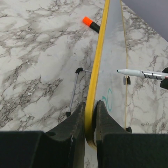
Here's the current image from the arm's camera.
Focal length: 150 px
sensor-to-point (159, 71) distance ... 57.0 cm
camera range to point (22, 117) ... 33.8 cm
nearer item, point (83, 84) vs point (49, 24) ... point (83, 84)
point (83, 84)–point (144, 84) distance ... 22.8 cm
